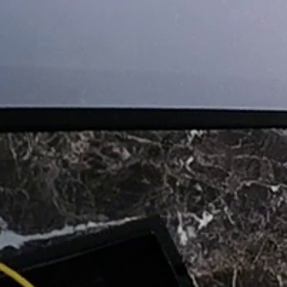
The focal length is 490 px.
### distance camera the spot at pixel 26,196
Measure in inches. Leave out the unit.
13.2

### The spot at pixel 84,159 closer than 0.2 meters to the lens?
No.

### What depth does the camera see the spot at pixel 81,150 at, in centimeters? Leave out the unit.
37.9

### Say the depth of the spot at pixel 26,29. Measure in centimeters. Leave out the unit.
32.2

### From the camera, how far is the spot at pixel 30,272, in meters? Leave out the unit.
0.231

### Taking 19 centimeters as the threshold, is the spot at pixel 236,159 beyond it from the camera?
Yes.

